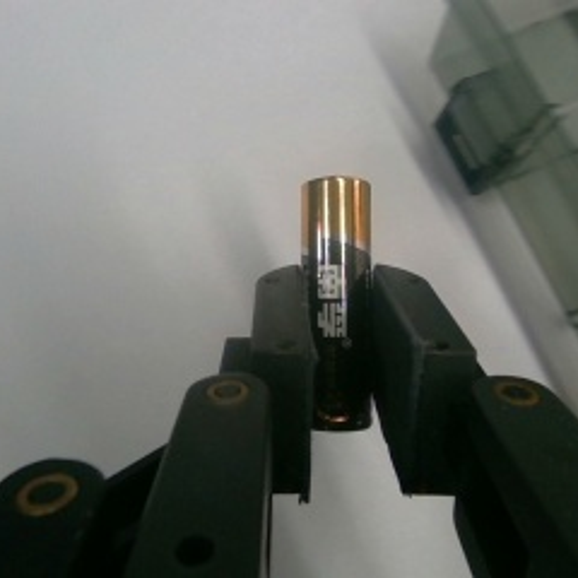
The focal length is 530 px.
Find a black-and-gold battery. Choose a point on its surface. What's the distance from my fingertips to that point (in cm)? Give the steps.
Where the fingertips would meet: at (329, 319), depth ≈ 11.2 cm
Black-and-gold battery: at (335, 196), depth ≈ 8.9 cm
Forward = object depth - fingertip depth = 8.9 - 11.2 = -2.3 cm
Right of the fingertips ≈ -0.1 cm
Down from the fingertips ≈ -2.2 cm
Distance = √(forward² + right² + down²) = √((-2.3)² + (-0.1)² + (-2.2)²) = 3.2 cm
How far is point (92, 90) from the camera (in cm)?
17.4
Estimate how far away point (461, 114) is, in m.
0.147
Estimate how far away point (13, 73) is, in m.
0.175
